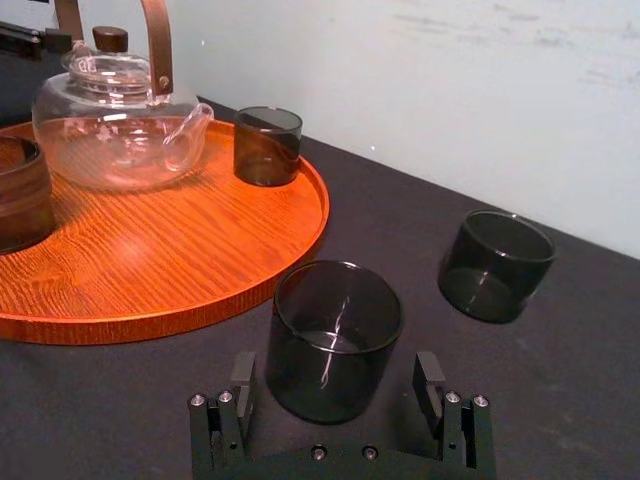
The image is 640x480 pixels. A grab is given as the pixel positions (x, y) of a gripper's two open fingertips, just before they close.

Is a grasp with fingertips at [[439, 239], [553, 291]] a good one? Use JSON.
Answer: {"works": true}

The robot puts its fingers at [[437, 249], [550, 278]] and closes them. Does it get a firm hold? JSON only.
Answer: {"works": true}

